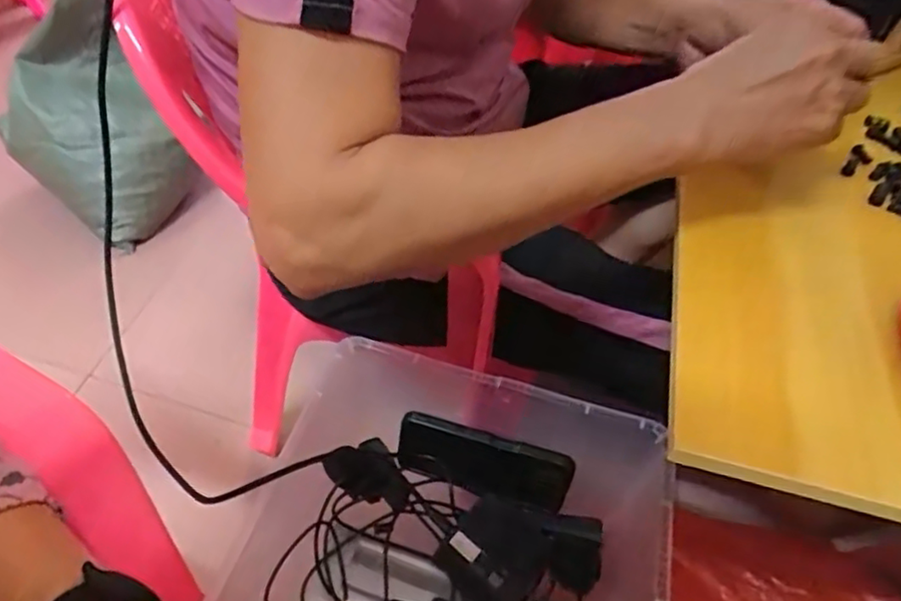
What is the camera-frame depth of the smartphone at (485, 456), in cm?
61.4
